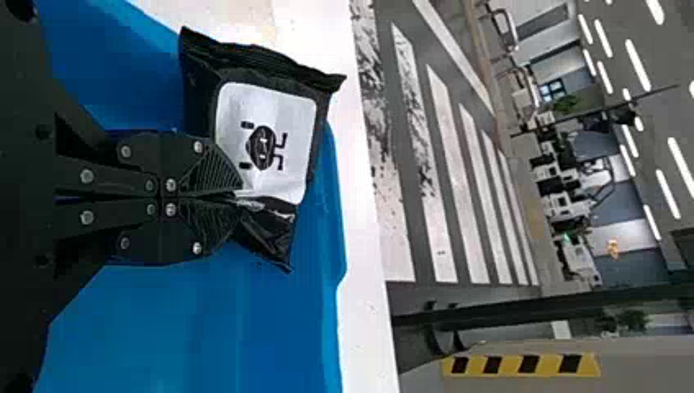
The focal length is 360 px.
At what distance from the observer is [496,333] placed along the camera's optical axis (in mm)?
3128

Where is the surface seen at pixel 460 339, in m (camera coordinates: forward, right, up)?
(2.381, 0.733, -0.975)

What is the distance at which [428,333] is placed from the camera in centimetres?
207.6

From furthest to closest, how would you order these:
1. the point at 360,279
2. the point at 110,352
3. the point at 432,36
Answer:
1. the point at 432,36
2. the point at 360,279
3. the point at 110,352

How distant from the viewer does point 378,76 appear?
2577 millimetres

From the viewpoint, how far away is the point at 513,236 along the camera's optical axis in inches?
195.47

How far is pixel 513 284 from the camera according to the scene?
4.182 m

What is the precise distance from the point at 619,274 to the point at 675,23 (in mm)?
4279

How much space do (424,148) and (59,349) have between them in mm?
2924

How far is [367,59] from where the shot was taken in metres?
2.488

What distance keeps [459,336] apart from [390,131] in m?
1.468

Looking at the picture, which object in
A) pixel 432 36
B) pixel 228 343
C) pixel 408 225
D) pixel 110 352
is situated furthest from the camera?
pixel 432 36

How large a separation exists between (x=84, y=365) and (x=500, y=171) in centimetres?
589.6

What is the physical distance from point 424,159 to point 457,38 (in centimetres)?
384.5

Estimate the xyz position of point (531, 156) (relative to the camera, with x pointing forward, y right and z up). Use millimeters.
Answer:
(7157, 3629, 785)

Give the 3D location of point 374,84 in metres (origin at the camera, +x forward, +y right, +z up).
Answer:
(2.464, 0.154, 0.769)

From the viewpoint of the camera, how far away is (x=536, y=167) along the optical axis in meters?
7.181

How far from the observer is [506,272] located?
4103 millimetres

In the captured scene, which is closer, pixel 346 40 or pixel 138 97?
pixel 138 97

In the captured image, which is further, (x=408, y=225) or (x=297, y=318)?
(x=408, y=225)

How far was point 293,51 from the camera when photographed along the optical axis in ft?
1.259

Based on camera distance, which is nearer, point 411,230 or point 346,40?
point 346,40

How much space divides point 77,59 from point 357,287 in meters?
0.285
